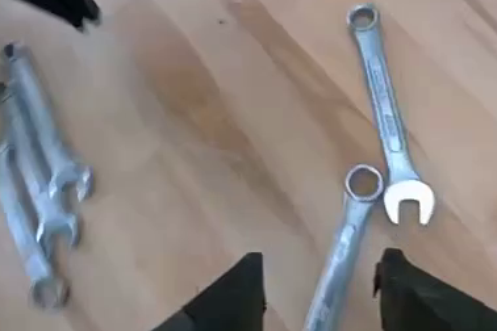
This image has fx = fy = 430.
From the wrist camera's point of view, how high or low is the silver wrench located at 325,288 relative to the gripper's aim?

I'd say 4.6 centimetres down.

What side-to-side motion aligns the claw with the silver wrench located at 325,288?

Probably 0.7 centimetres to the right.

